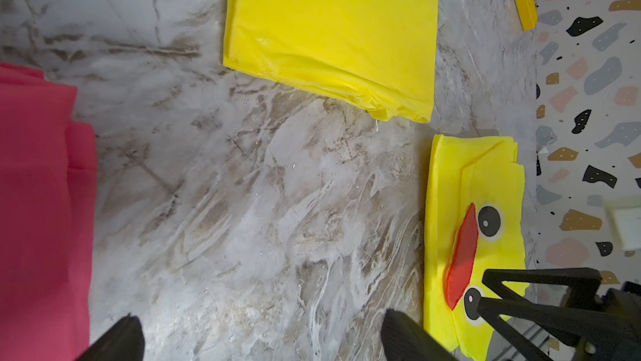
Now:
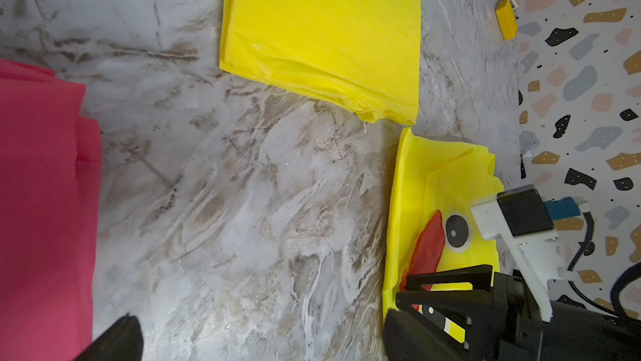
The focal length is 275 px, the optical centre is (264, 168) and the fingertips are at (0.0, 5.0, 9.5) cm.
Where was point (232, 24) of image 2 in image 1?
[237, 17]
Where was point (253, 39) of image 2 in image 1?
[259, 34]
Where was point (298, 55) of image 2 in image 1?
[307, 50]
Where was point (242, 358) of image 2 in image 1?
out of view
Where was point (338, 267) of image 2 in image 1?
[347, 273]
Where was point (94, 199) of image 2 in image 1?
[89, 208]
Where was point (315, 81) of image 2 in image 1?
[325, 78]
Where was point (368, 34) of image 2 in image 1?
[382, 26]
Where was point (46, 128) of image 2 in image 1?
[33, 137]
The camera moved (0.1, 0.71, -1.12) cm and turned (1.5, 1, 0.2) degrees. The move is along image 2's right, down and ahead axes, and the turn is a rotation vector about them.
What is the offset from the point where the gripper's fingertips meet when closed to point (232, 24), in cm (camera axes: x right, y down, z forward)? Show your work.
In image 1: (237, 17)
Lens distortion: small
With the camera's turn undone = (237, 17) rotated by (-1.5, -1, -0.2) degrees = (232, 26)
Parallax in y = 26 - 24 = 2 px, too small to triangulate
Depth by eye ~ 18.5 cm
Right of the camera ~ -2.1 cm
Down from the camera ~ -9.1 cm
Offset = (right, down, depth) - fingertips = (-2.1, -9.1, 18.5) - (0.0, 5.0, 9.5) = (-2.1, -14.1, 9.0) cm
Between the fingers? no
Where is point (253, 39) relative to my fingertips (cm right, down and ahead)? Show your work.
In image 1: (259, 34)
Lens distortion: small
With the camera's turn undone = (259, 34) rotated by (-1.5, -1, -0.2) degrees = (254, 43)
Parallax in y = 43 - 39 = 4 px, too small to triangulate
Depth by eye ~ 19.2 cm
Right of the camera ~ -0.8 cm
Down from the camera ~ -8.4 cm
Offset = (right, down, depth) - fingertips = (-0.8, -8.4, 19.2) - (0.0, 5.0, 9.5) = (-0.8, -13.4, 9.7) cm
Between the fingers? no
